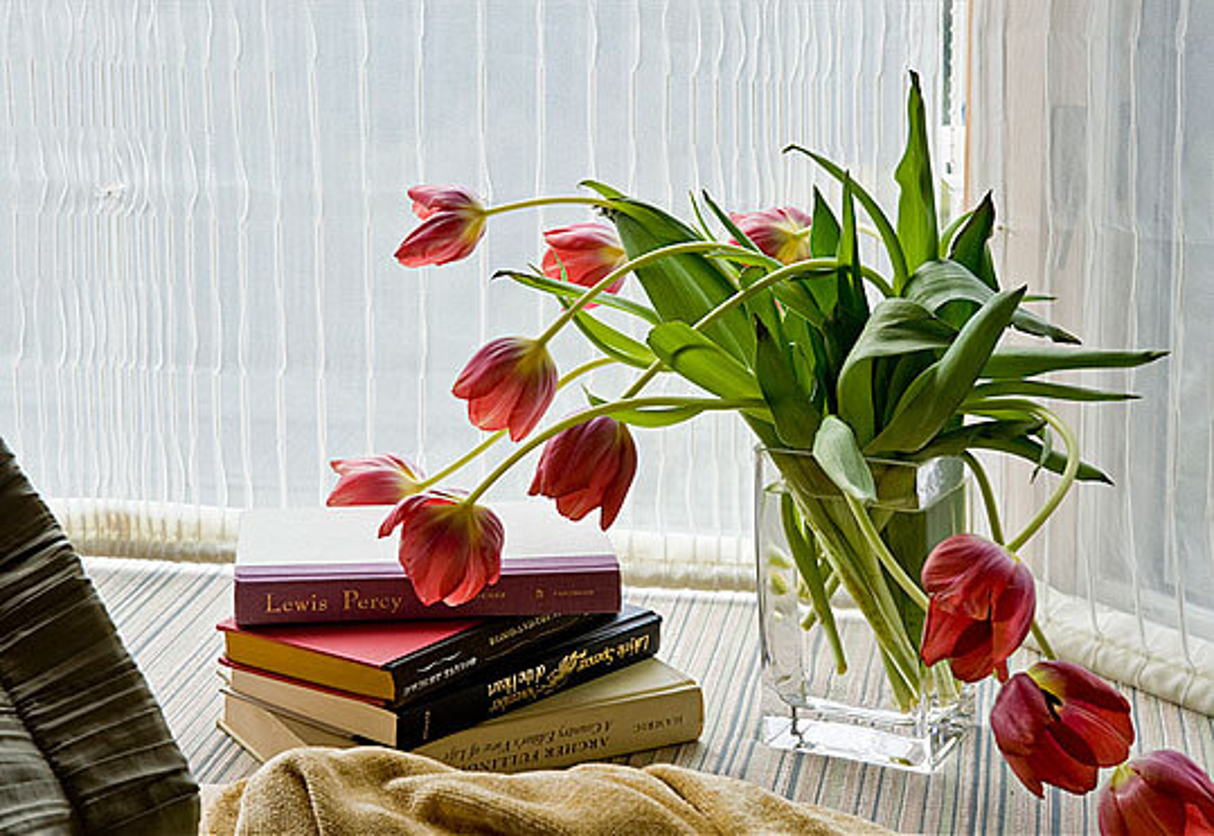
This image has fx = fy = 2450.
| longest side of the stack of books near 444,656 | 0.29 meters |
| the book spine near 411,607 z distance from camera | 1.47 meters |
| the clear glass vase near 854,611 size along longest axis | 0.18 meters |
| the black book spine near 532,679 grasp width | 0.03 meters |
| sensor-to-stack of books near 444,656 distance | 1.44 meters |
